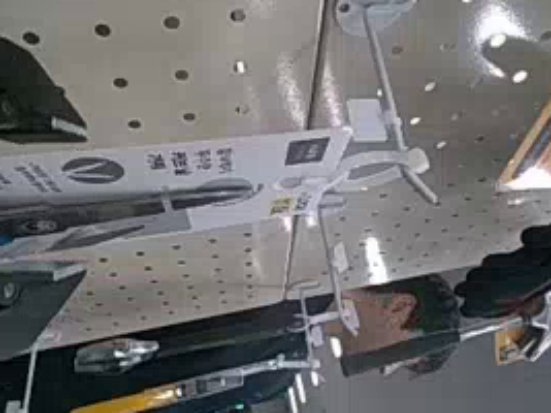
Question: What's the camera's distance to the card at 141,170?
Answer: 0.132 m

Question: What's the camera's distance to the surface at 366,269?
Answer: 0.490 m

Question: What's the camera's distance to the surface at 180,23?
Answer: 0.194 m

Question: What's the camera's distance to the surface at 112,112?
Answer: 0.227 m

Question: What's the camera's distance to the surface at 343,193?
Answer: 0.345 m

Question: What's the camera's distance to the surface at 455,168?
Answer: 0.346 m

